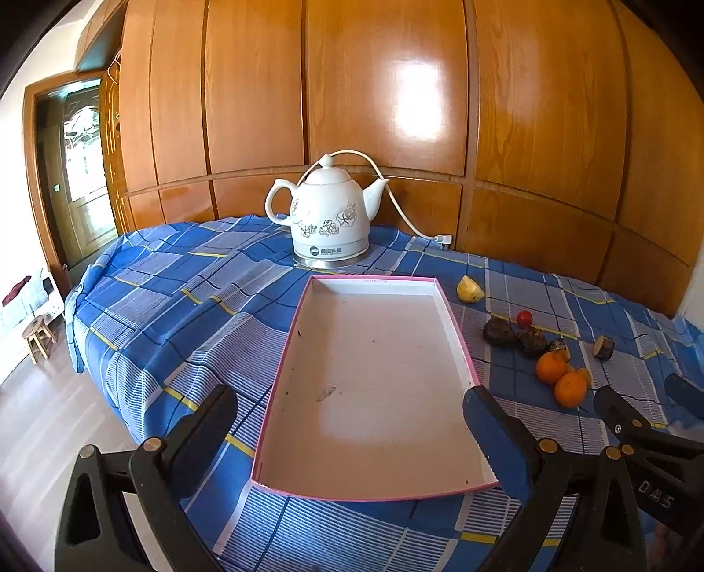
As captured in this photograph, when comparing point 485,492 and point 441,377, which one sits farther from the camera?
point 441,377

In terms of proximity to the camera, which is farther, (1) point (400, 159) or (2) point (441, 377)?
(1) point (400, 159)

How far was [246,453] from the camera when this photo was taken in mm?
205

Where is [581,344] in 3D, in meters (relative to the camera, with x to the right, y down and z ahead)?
(0.362, 0.059, 0.304)

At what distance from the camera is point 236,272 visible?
0.47 metres

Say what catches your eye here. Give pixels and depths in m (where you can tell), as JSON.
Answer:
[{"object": "small stool", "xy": [34, 335]}, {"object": "white floral electric kettle", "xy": [328, 216], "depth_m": 0.434}, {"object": "plug", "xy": [442, 239], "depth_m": 0.550}, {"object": "pink-rimmed white tray", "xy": [456, 335], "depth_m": 0.290}, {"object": "small red fruit", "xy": [524, 318], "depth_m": 0.337}]

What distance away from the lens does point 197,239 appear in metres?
0.66

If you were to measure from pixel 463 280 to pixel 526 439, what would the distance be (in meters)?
0.36

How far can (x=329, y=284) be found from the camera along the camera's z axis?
399 mm

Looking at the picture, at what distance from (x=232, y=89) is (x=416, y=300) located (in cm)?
76.1

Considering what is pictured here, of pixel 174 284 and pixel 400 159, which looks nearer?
pixel 174 284

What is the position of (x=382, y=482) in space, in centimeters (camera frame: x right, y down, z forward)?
(2.6, 13.9, 18.1)

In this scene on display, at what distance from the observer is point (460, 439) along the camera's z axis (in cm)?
20.8

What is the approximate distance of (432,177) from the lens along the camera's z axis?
0.52 meters

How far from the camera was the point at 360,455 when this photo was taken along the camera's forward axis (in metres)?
0.20

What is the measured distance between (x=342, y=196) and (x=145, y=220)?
116.5cm

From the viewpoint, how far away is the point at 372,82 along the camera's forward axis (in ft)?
1.42

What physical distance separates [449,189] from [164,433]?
639mm
